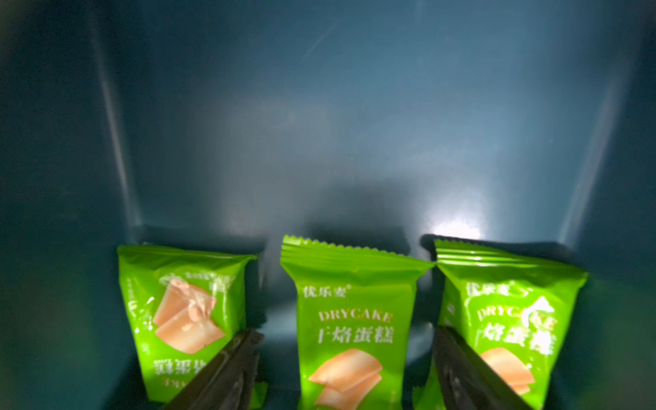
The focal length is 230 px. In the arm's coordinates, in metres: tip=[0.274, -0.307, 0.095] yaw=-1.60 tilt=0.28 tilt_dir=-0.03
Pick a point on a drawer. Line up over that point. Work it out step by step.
Drawer: pixel (354, 123)
Spot straight below the gripper: (337, 335)
Offset right in the picture ≈ 0.007 m
Offset up in the picture ≈ 0.080 m
Picture right, in the arm's axes = (cos(yaw), sin(yaw)) = (cos(-1.60), sin(-1.60)) = (-0.029, -1.000)
Picture up, in the arm's axes = (-sin(yaw), cos(yaw)) = (1.000, -0.029)
Move = offset right * picture right + offset up * picture up = 0.007 * (-0.029, -1.000) + 0.080 * (1.000, -0.029) = (0.080, -0.009) m
New position = tip + move = (0.274, -0.307) + (0.080, -0.009) = (0.354, -0.316) m
Distance to move = sqrt(0.080^2 + (-0.009)^2) = 0.081 m
Lined up already (within 0.02 m)? 0.081 >= 0.02, so no
